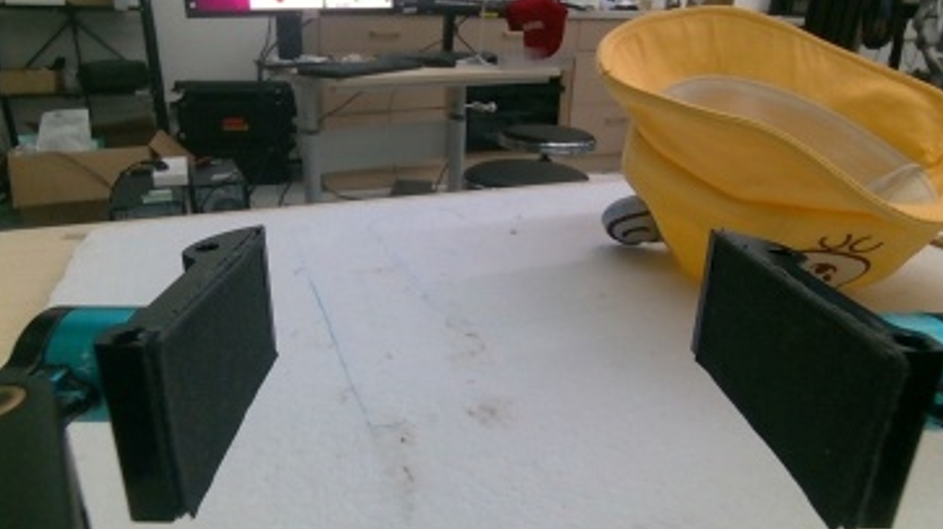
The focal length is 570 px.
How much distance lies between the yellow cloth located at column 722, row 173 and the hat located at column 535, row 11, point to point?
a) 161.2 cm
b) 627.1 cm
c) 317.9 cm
a
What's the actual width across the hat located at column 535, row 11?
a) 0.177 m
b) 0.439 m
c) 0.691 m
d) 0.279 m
a
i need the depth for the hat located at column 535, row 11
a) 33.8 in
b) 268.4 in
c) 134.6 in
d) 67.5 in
d
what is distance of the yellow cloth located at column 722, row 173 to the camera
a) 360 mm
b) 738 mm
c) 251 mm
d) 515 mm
c
